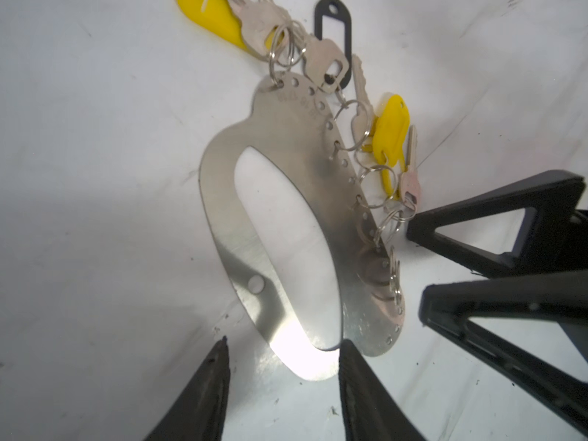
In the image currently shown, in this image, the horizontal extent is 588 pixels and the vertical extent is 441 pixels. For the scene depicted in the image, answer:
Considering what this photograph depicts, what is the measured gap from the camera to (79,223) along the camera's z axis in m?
0.081

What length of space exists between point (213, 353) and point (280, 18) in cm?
14.3

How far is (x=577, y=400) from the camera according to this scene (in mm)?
87

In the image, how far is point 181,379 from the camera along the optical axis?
3.76 inches

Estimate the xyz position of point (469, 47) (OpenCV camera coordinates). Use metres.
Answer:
(0.144, -0.133, 0.206)

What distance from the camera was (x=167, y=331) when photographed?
3.68 inches

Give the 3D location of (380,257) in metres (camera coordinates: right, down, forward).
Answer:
(0.051, 0.020, 0.149)

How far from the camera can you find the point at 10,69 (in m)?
0.073

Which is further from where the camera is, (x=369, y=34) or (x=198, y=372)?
(x=369, y=34)

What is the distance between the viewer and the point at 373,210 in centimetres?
14.8

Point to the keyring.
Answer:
[298,125]

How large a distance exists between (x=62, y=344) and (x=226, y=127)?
9.3cm

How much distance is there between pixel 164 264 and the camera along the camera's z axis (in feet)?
0.307

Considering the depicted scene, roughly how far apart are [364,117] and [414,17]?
9.0 centimetres

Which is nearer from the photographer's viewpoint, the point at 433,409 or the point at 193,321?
the point at 193,321

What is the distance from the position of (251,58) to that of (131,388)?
135 millimetres

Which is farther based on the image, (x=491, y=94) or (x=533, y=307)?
(x=491, y=94)

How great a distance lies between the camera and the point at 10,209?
7.3 centimetres
